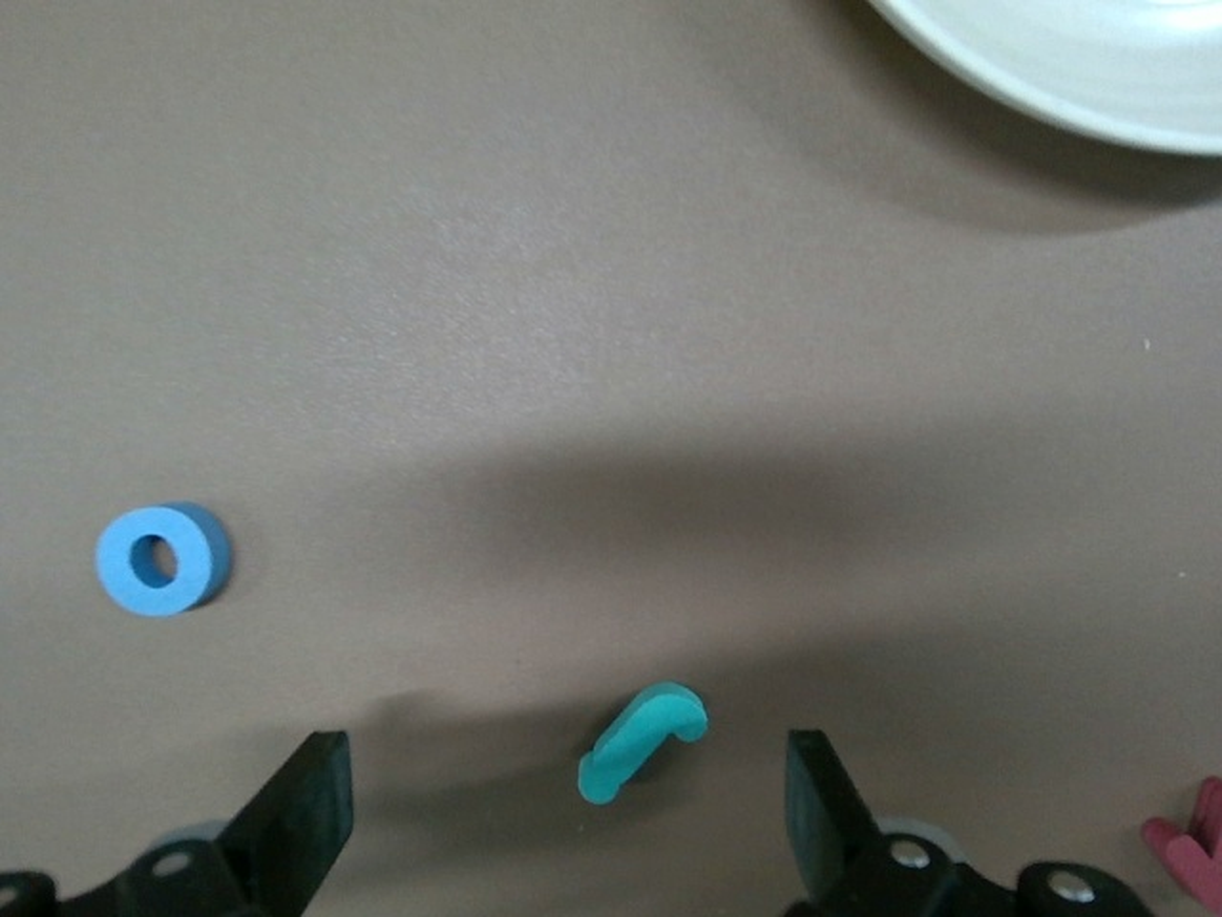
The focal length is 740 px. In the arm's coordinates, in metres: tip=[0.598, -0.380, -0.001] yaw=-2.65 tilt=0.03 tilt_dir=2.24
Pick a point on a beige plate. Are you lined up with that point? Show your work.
Beige plate: pixel (1146, 107)
Where the gripper would land: (572, 732)
Offset right in the picture ~ 0.114 m
Offset up in the picture ~ 0.131 m
Picture right, in the arm's axes = (cos(yaw), sin(yaw)) = (cos(-2.65), sin(-2.65)) = (-0.882, -0.472)
Picture up, in the arm's axes = (-sin(yaw), cos(yaw)) = (0.472, -0.882)
Move = offset right * picture right + offset up * picture up = 0.114 * (-0.882, -0.472) + 0.131 * (0.472, -0.882) = (-0.039, -0.169) m
Goal = tip + move = (0.598, -0.380) + (-0.039, -0.169) = (0.559, -0.549) m
Length of the move = sqrt((-0.039)**2 + (-0.169)**2) = 0.173 m
Lined up (within 0.02 m)? 0.173 >= 0.02, so no
